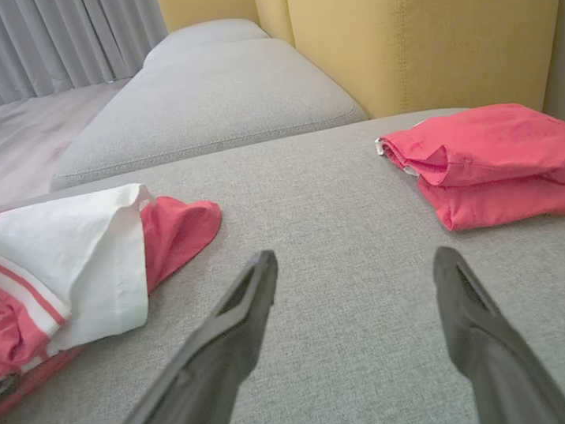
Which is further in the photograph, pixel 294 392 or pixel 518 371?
pixel 294 392

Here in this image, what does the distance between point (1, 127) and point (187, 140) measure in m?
2.58

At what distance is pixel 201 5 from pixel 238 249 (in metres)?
2.67

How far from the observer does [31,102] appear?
3.32 m

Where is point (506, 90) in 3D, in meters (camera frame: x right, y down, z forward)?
(0.378, -0.209, 0.616)

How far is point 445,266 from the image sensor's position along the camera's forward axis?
0.09 m

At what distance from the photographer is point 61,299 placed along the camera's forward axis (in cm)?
22.1

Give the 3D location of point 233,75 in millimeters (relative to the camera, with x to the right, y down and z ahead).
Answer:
(-102, -298, 895)

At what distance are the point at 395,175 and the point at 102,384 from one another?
259 millimetres

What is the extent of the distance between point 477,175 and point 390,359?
140mm

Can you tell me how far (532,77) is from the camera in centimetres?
61.1

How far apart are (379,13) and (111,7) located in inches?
128.46

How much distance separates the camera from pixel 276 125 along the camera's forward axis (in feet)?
2.16

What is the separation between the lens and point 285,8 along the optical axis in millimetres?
1581

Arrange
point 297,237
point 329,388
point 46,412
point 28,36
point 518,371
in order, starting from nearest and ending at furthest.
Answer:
point 518,371 → point 329,388 → point 46,412 → point 297,237 → point 28,36

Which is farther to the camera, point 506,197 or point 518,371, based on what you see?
point 506,197

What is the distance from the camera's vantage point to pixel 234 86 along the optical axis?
0.81 m

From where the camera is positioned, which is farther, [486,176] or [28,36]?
[28,36]

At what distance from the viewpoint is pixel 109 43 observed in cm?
336.5

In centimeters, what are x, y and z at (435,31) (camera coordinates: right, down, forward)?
(22.8, -27.3, 56.5)

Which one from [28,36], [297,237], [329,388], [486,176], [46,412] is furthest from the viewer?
[28,36]

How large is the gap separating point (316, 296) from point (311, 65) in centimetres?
86.1

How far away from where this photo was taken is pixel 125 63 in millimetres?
3443
